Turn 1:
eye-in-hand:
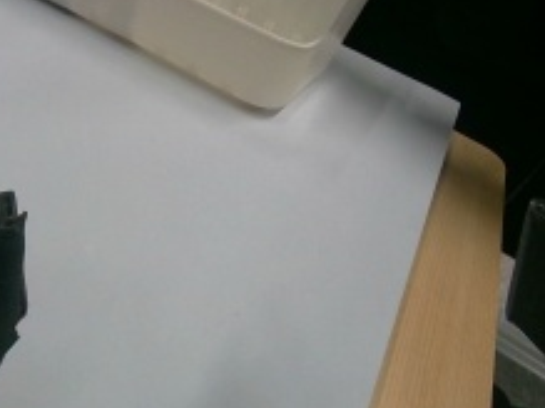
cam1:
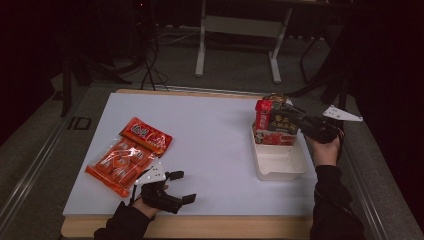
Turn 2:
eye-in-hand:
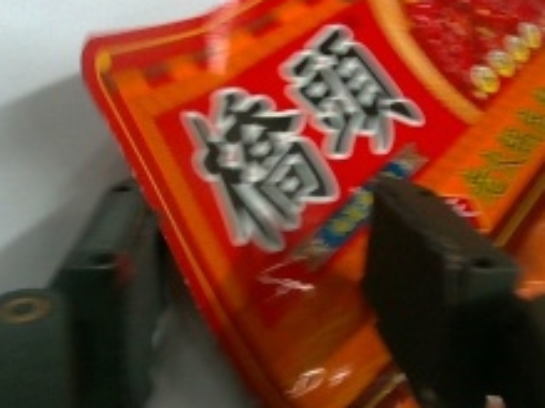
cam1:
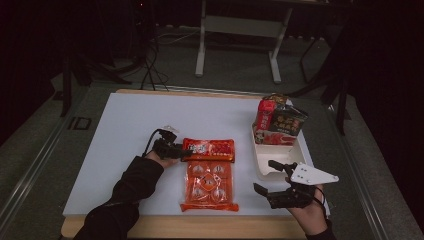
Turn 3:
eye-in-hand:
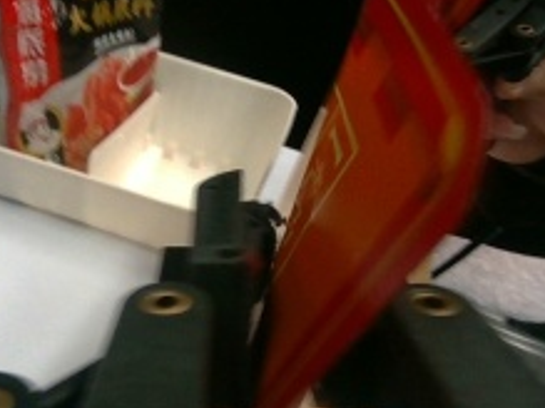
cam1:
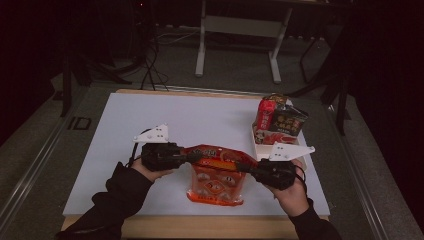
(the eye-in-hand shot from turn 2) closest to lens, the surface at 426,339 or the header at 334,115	The surface at 426,339
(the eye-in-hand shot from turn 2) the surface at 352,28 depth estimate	140 mm
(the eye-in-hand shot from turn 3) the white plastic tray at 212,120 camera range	456 mm
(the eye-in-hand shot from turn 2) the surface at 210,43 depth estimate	117 mm
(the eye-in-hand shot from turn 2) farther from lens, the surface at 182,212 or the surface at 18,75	The surface at 18,75
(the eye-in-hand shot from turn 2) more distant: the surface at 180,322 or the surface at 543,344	The surface at 180,322
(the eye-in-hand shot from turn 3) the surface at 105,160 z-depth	378 mm
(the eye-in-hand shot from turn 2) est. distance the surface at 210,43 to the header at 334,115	33 mm
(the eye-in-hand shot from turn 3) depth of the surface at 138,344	63 mm
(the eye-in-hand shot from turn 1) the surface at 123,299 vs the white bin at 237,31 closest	The surface at 123,299
